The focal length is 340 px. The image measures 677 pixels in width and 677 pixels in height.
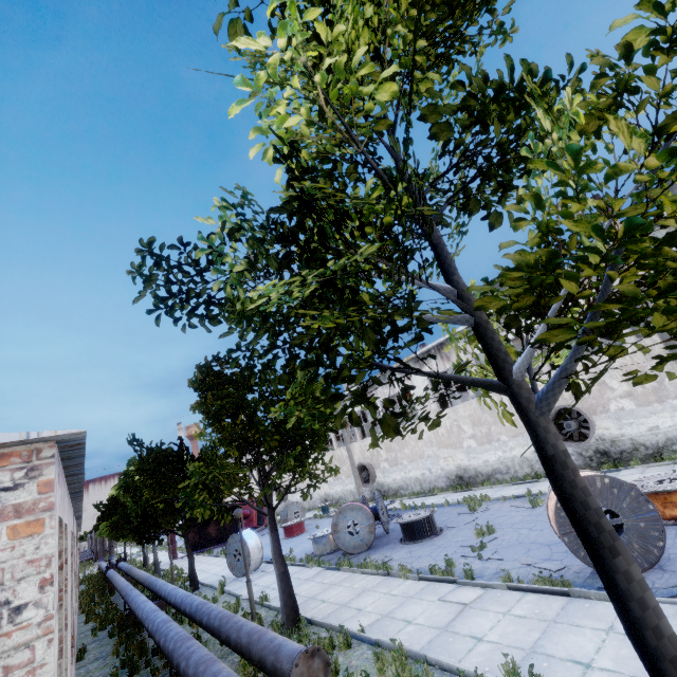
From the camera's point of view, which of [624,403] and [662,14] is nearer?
[662,14]

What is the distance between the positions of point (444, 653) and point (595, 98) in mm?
9202

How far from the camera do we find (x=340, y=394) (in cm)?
379

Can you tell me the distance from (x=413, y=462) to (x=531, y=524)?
14.8 metres

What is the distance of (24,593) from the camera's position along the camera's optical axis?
124 inches

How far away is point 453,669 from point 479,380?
19.1 ft

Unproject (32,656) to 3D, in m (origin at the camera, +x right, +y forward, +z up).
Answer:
(-2.74, 3.02, -2.84)

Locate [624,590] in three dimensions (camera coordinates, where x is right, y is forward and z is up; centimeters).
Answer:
(244, 288, -215)

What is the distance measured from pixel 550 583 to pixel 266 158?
10.2m

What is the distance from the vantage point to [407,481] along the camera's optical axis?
27391 mm

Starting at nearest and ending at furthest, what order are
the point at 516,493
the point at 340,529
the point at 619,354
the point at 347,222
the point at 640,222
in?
1. the point at 640,222
2. the point at 619,354
3. the point at 347,222
4. the point at 340,529
5. the point at 516,493

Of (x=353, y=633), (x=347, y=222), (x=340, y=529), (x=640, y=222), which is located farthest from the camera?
(x=340, y=529)

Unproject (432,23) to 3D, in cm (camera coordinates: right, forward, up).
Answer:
(110, 396, 368)

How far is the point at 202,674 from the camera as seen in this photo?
5.95 m

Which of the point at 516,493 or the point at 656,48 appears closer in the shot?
the point at 656,48

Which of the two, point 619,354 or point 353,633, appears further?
point 353,633

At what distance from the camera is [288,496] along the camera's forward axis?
142 feet

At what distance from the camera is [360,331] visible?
4.07 m

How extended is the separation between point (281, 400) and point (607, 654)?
29.6 ft

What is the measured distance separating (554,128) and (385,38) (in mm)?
2798

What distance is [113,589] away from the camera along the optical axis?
23484 mm

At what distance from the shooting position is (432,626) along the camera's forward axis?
25.3ft

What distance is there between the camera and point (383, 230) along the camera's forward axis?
4141mm
